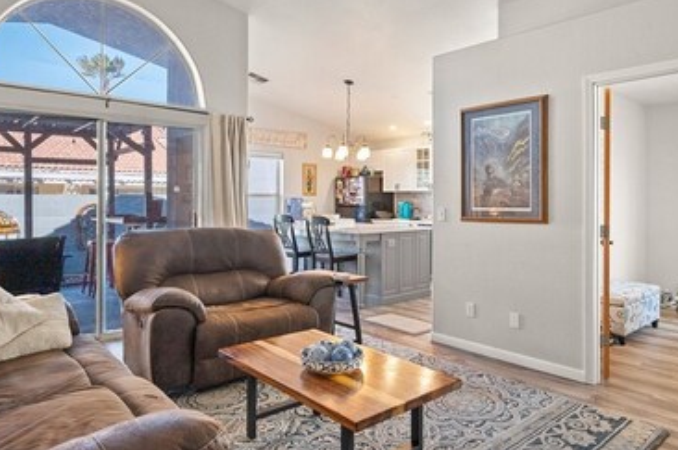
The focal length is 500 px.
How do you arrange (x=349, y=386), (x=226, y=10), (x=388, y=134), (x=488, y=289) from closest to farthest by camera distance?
(x=349, y=386) → (x=488, y=289) → (x=226, y=10) → (x=388, y=134)

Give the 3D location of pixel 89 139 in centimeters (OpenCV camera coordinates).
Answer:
(-218, -76, 446)

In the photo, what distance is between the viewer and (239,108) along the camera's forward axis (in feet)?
16.9

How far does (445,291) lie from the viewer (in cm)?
416

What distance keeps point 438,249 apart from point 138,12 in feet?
11.3

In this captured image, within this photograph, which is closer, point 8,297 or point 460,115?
point 8,297

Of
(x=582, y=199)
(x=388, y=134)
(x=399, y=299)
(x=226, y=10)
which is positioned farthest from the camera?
(x=388, y=134)

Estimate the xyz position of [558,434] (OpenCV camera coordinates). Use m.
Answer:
(1.13, 1.07, 2.53)

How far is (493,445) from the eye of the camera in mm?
2428

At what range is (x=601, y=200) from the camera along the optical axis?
335 centimetres

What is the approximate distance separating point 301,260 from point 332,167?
3.30 m

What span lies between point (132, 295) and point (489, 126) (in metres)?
2.85

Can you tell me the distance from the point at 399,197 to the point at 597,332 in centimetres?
609

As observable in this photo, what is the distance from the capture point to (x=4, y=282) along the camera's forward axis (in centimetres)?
339

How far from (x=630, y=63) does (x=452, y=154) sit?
4.76 ft

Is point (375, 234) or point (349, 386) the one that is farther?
point (375, 234)

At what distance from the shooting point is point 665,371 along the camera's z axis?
3455 millimetres

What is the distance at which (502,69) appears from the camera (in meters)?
3.70

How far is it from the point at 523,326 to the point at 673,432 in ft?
3.87

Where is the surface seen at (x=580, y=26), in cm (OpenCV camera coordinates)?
(164, -134, 323)

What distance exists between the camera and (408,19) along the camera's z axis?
469 cm

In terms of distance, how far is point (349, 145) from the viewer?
908cm

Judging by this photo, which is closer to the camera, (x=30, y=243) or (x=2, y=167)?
(x=30, y=243)
